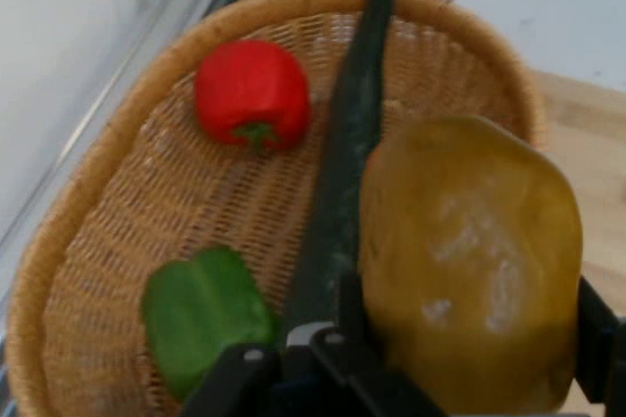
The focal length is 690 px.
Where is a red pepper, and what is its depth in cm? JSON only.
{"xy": [253, 93], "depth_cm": 44.1}
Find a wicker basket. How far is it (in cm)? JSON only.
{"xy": [89, 221], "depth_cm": 42.3}
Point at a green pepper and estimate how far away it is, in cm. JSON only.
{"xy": [203, 316], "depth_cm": 35.9}
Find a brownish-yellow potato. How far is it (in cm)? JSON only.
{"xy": [470, 262], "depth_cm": 14.5}
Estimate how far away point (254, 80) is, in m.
0.444
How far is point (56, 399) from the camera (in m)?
0.368
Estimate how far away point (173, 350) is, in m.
0.353
